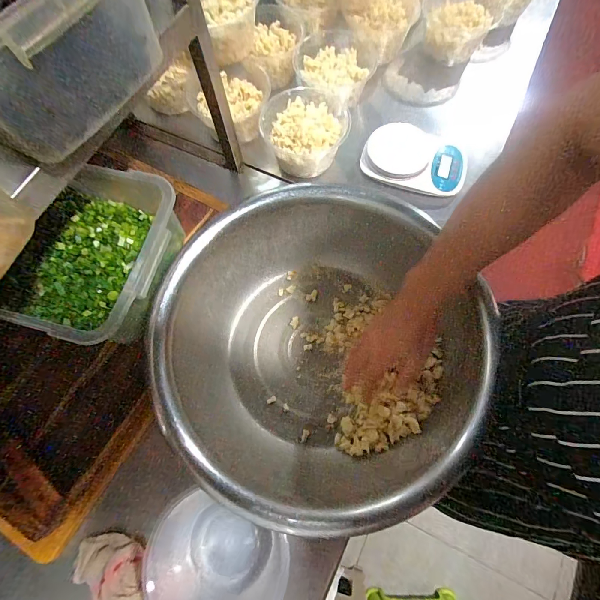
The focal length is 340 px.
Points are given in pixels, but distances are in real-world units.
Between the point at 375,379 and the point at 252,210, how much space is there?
1.065ft

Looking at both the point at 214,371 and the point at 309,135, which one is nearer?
the point at 214,371

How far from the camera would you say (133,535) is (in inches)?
19.42

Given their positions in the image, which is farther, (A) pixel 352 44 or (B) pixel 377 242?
(A) pixel 352 44

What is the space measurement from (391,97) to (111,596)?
103.6 cm

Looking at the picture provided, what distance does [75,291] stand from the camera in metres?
0.517

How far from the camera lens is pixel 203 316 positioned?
0.563 metres

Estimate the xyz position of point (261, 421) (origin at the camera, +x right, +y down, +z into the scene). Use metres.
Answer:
(-0.061, 0.191, 0.534)

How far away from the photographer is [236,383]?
0.557 m

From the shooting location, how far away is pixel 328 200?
1.733ft

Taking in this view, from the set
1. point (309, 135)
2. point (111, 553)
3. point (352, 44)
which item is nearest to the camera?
point (111, 553)

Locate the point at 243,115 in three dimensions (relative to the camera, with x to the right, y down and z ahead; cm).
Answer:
(-11.2, -36.5, 67.1)

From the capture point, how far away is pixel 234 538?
19.23 inches

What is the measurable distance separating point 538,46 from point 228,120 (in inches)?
34.12

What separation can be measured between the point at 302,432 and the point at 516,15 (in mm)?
1071

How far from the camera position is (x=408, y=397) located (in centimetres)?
49.9

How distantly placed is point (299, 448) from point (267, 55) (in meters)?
0.785

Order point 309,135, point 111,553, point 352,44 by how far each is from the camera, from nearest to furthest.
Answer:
1. point 111,553
2. point 309,135
3. point 352,44

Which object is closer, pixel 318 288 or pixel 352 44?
pixel 318 288

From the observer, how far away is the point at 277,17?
77.8 cm

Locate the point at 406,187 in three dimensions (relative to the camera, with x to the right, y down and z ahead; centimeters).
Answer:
(21.3, -22.6, 67.9)

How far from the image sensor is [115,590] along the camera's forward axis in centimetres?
45.1

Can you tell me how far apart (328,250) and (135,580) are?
55.9 cm
